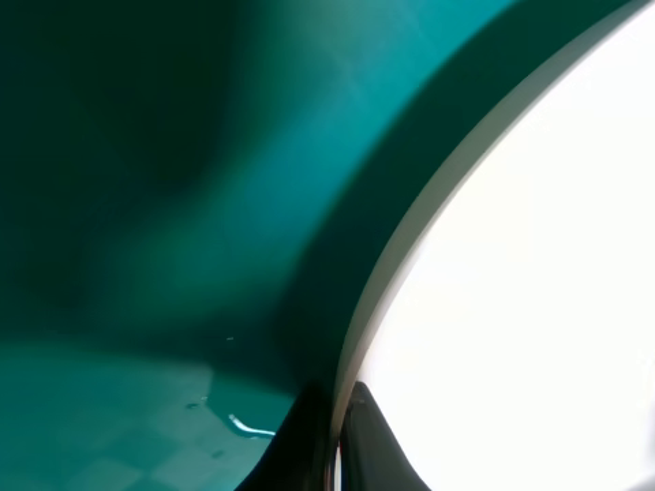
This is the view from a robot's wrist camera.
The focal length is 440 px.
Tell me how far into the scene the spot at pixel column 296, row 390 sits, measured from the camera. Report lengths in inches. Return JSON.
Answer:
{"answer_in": 4}
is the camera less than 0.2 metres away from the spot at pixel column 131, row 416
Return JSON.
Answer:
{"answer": true}
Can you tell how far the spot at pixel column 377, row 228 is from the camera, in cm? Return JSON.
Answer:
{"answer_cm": 9}
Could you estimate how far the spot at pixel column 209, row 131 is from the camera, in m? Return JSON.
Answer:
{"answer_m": 0.07}
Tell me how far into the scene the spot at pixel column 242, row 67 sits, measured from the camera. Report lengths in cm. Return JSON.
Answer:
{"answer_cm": 7}
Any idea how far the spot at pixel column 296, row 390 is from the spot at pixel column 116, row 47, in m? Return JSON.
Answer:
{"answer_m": 0.07}
